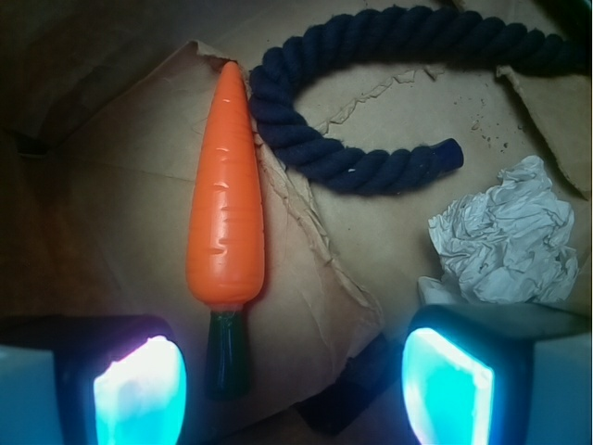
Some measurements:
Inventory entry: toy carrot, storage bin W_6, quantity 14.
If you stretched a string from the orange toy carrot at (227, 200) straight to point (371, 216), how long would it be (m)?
0.062 m
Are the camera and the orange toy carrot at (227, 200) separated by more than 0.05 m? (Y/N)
Y
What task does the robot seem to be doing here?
The gripper seems to be reaching in to pick up one of the items lying on the brown paper or cardboard.
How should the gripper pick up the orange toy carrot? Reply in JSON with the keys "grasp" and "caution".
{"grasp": "Close the jaws across the sides of the orange body, around its thicker part", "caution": "Grip firmly enough that the smooth surface does not slip, and avoid catching the rope beside it"}
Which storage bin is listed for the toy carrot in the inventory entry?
The toy carrot is listed in storage bin W_6.
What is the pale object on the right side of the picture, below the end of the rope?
It is a crumpled piece of white or light grey paper.
